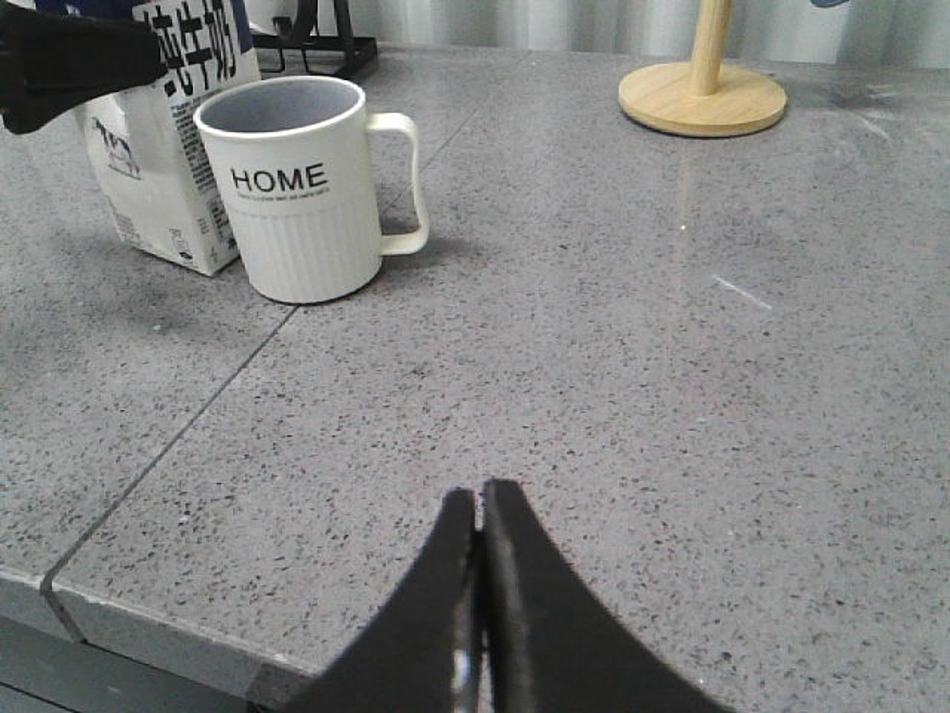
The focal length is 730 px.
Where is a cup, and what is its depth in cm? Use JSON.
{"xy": [285, 140], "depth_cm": 33.0}
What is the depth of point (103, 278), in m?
0.426
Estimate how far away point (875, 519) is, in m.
0.268
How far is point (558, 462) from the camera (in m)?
0.297
